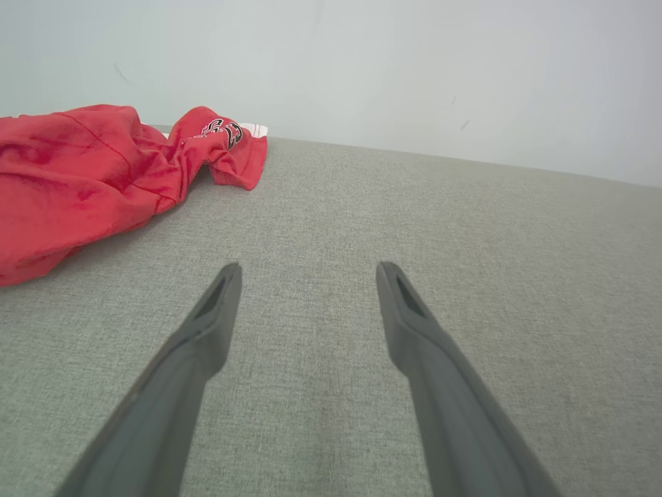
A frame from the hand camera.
Query: What's the distance to the surface at (607, 130) from the camera position? (Unit: centimetres)
Result: ~61.3cm
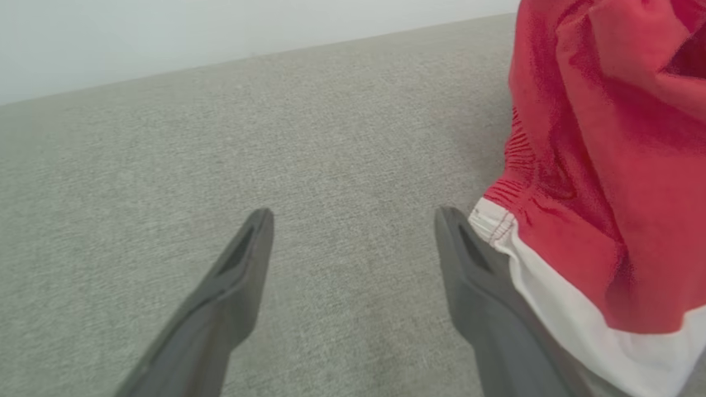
Query: What's the distance to the surface at (369, 346) from the camera position? (Unit: centimetres)
Result: ~16.3cm
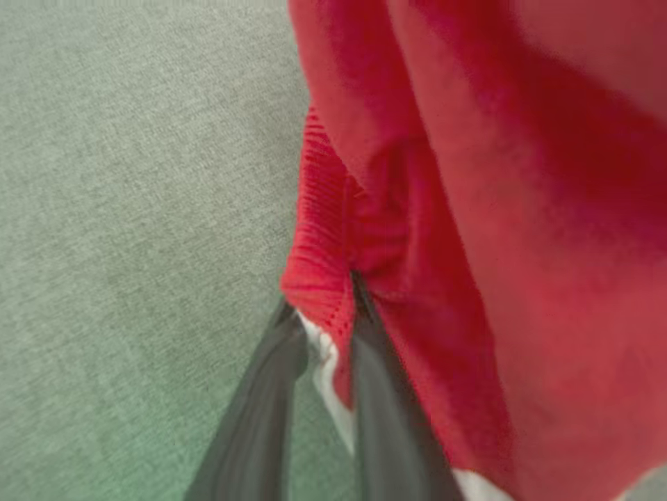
Query: What's the distance to the surface at (196, 231) from the camera position? (Unit: centimetres)
Result: ~10.9cm
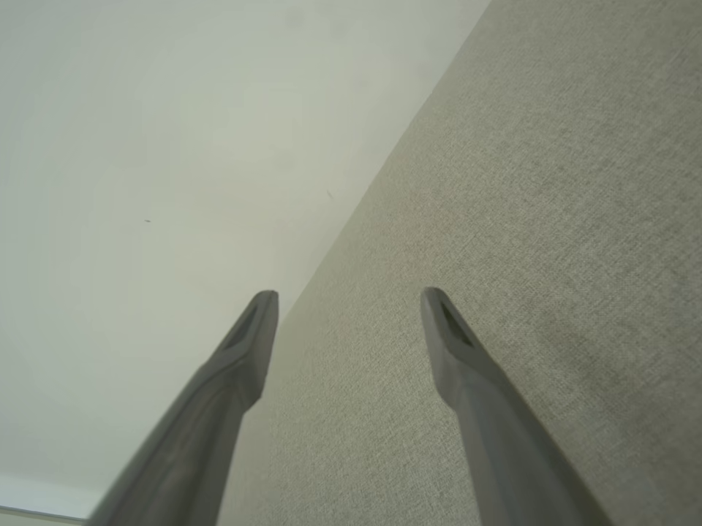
Query: What's the distance to the surface at (53, 392) from the camera position? (Unit: centimetres)
Result: ~82.9cm
